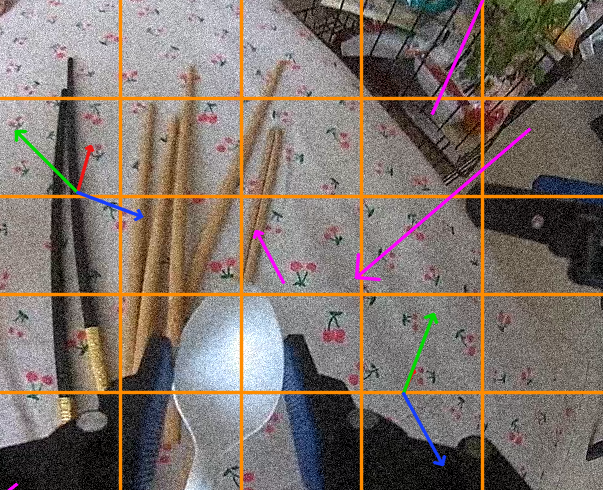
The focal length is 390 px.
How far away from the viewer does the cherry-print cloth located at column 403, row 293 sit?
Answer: 223 mm
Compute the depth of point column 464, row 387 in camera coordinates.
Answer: 210 mm
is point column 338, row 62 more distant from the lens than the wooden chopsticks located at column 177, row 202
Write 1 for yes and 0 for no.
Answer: 1
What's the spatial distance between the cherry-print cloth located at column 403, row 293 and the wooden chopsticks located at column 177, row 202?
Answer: 137 mm
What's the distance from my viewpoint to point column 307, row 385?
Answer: 92 mm
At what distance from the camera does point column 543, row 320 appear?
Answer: 734 mm
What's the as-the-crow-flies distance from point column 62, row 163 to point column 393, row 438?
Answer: 218 mm
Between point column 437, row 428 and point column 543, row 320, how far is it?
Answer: 711 mm
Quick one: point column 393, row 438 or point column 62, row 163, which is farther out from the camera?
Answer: point column 62, row 163
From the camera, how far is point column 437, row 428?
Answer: 196 mm
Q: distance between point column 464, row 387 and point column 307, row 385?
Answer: 161 mm
